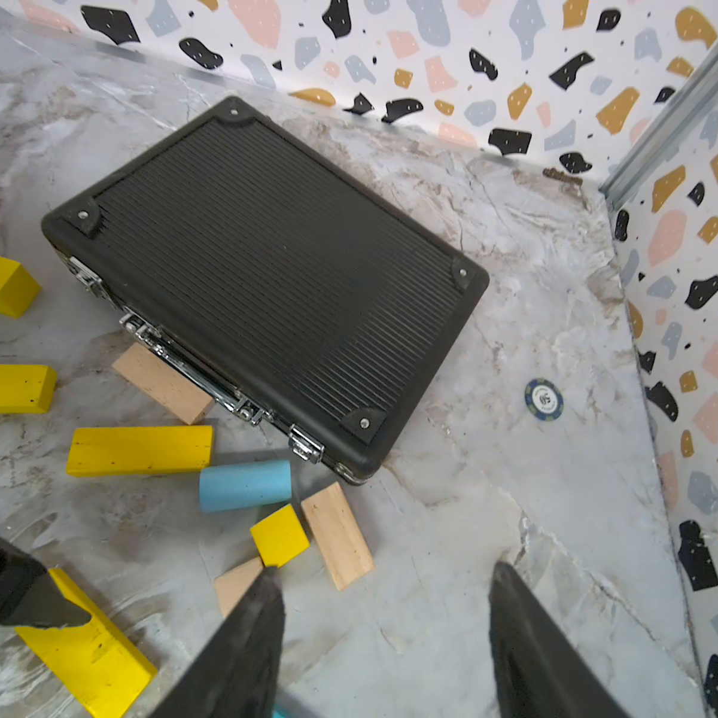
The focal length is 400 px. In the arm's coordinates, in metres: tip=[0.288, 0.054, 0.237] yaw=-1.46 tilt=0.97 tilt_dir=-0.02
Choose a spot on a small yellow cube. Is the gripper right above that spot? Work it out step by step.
Small yellow cube: at (280, 534)
Going straight down, the gripper lands at: (329, 588)
Error right in the picture ≈ -0.037 m
Error up in the picture ≈ 0.029 m
Picture right, in the arm's axes = (cos(yaw), sin(yaw)) = (cos(-1.46), sin(-1.46)) = (0.111, -0.994)
Picture up, in the arm's axes = (-sin(yaw), cos(yaw)) = (0.994, 0.111)
Move = error right * picture right + error up * picture up = -0.037 * (0.111, -0.994) + 0.029 * (0.994, 0.111) = (0.025, 0.040) m
New position = tip + move = (0.288, 0.054) + (0.025, 0.040) = (0.313, 0.094) m
Length of the move = sqrt(0.025^2 + 0.040^2) = 0.047 m
Lined up (within 0.02 m)? 0.047 >= 0.02, so no
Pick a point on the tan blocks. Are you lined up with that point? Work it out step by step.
Tan blocks: at (338, 540)
Going straight down, the gripper lands at: (329, 588)
Error right in the picture ≈ 0.002 m
Error up in the picture ≈ 0.027 m
Picture right, in the arm's axes = (cos(yaw), sin(yaw)) = (cos(-1.46), sin(-1.46)) = (0.111, -0.994)
Picture up, in the arm's axes = (-sin(yaw), cos(yaw)) = (0.994, 0.111)
Move = error right * picture right + error up * picture up = 0.002 * (0.111, -0.994) + 0.027 * (0.994, 0.111) = (0.027, 0.001) m
New position = tip + move = (0.288, 0.054) + (0.027, 0.001) = (0.315, 0.055) m
Length of the move = sqrt(0.027^2 + 0.001^2) = 0.027 m
Lined up (within 0.02 m)? 0.027 >= 0.02, so no
